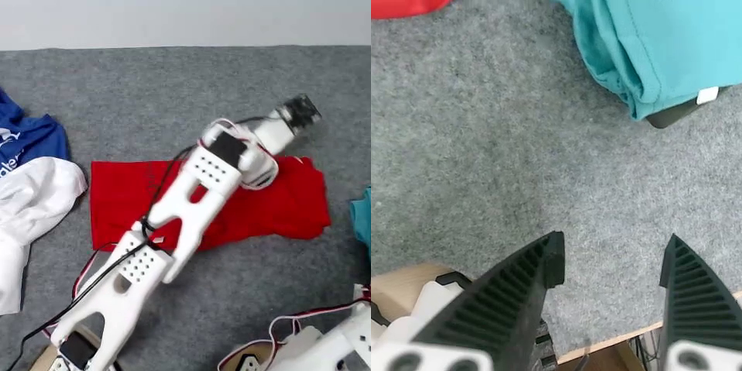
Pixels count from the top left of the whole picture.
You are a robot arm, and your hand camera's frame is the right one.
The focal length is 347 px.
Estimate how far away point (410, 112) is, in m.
0.20
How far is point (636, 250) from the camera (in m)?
0.25
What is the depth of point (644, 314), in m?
0.26
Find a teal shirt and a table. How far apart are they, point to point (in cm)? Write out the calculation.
Teal shirt: at (695, 39), depth: about 19.2 cm
Table: at (449, 155), depth: about 21.0 cm
Gap in the image plane: about 15.6 cm
Depth gap = 21.0 - 19.2 = 1.8 cm
Straight-line distance = sqrt(gap in the image plane^2 + depth gap^2) = sqrt(15.6^2 + 1.8^2) = 15.7 cm
